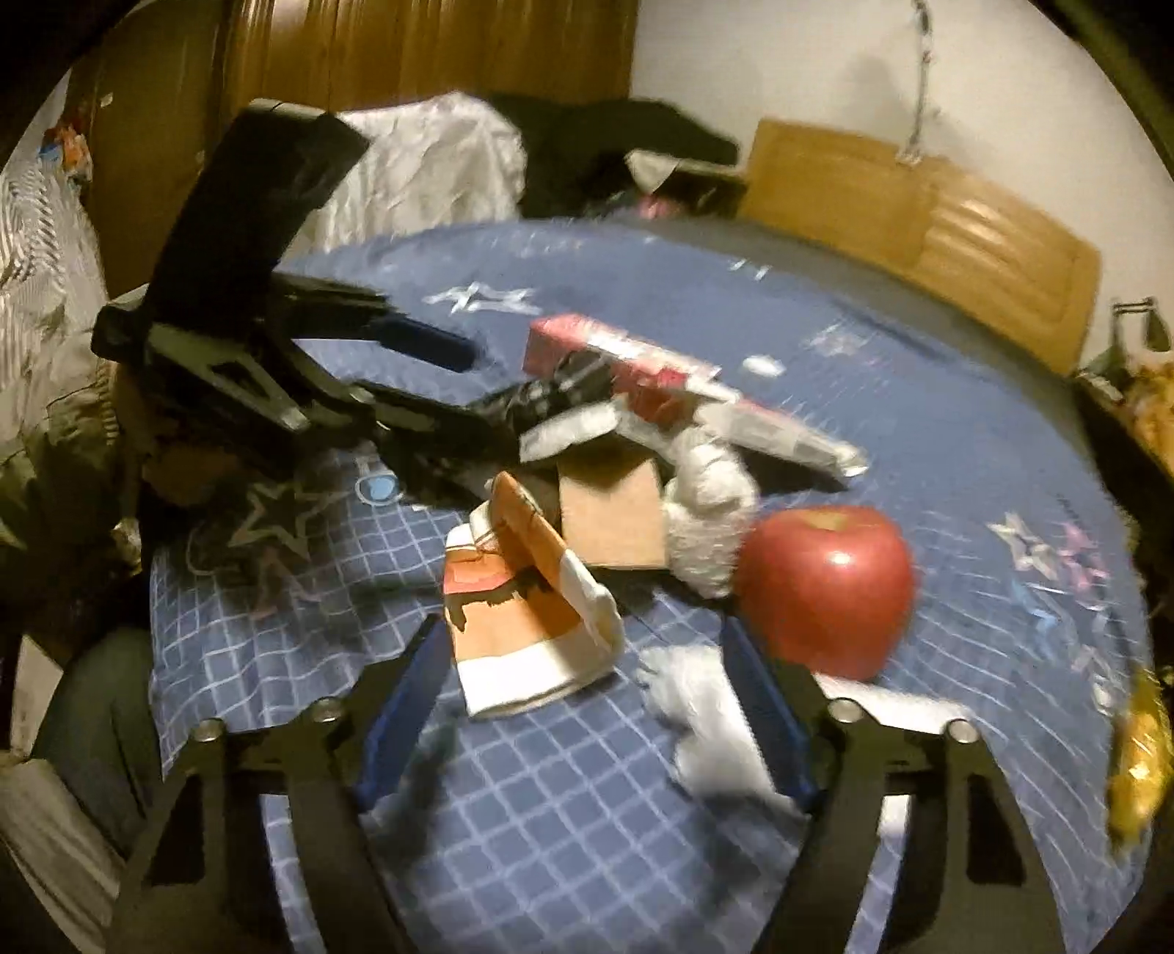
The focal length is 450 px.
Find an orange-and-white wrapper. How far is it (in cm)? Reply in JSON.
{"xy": [525, 624], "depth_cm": 15.6}
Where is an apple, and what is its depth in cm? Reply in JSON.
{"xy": [826, 588], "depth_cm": 13.1}
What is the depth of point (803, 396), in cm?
35.5
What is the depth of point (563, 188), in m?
1.390
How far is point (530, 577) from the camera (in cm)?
16.8
